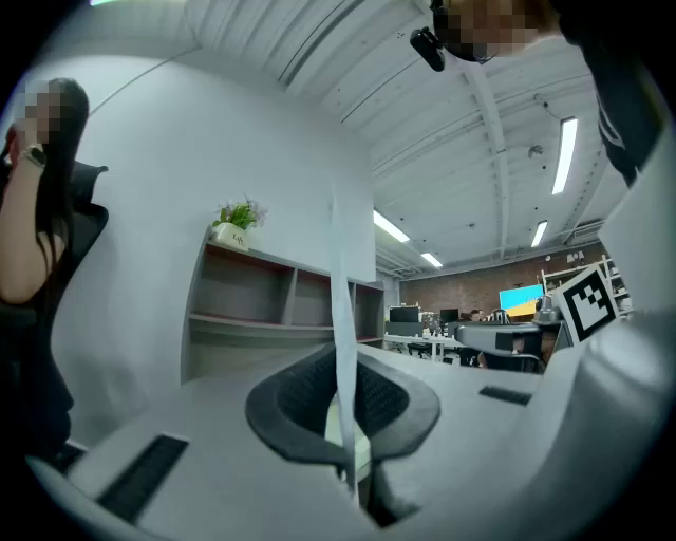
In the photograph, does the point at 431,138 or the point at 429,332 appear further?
the point at 429,332

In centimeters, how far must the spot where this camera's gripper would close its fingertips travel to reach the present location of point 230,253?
49.4

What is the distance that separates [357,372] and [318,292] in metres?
0.69

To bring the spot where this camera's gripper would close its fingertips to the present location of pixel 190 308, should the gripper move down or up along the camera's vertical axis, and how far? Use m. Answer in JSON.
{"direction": "down", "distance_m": 0.052}

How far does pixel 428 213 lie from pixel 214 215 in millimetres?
3237

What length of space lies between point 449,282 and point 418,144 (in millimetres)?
4438

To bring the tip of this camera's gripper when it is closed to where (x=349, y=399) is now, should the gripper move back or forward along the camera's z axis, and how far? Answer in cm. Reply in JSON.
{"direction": "back", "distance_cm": 2.8}

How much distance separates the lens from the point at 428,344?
3119mm

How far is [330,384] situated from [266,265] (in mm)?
530

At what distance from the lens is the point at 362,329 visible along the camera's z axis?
0.91 meters

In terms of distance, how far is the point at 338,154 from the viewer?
1.13m

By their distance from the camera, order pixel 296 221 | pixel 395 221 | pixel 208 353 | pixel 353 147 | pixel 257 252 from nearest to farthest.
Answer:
pixel 208 353
pixel 257 252
pixel 296 221
pixel 353 147
pixel 395 221

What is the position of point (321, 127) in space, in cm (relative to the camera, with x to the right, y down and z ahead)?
(-13.0, -118.1, 106.3)

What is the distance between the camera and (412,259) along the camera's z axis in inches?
180.10

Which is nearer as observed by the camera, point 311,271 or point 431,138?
point 311,271

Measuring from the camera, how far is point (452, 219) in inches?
107.89

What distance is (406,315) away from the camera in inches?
108.28

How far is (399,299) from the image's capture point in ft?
16.62

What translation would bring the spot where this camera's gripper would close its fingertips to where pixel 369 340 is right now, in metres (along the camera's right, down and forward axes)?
(0.149, 0.301, 0.628)

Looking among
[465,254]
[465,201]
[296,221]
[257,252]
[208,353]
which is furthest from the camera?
[465,254]

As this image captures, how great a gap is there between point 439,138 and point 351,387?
235.3cm

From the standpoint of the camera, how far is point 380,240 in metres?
3.70

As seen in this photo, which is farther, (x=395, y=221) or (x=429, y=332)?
(x=395, y=221)

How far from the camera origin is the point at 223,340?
457 millimetres

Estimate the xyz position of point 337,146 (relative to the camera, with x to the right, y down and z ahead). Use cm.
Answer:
(0.2, -103.4, 114.6)

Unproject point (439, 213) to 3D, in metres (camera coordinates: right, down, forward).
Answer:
(1.970, -1.059, 2.662)

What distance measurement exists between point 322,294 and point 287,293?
0.823 ft
